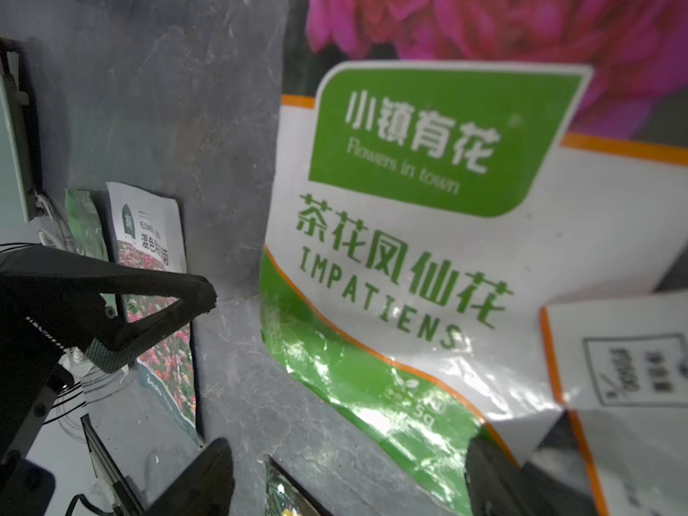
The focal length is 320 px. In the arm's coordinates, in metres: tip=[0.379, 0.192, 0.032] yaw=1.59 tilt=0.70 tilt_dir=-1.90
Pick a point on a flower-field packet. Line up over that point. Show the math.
Flower-field packet: at (144, 214)
Spot straight below the gripper: (393, 413)
Error right in the image ≈ -0.203 m
Error up in the image ≈ 0.053 m
Image right, in the arm's axes = (cos(yaw), sin(yaw)) = (cos(1.59), sin(1.59)) = (-0.019, 1.000)
Image up, in the arm's axes = (-sin(yaw), cos(yaw)) = (-1.000, -0.019)
Move = error right × image right + error up × image up = -0.203 × (-0.019, 1.000) + 0.053 × (-1.000, -0.019) = (-0.049, -0.204) m
New position = tip + move = (0.379, 0.192) + (-0.049, -0.204) = (0.330, -0.012) m
Length of the move = √((-0.049)² + (-0.204)²) = 0.210 m
Lined up before moving (within 0.02 m)? 0.210 ≥ 0.02, so no
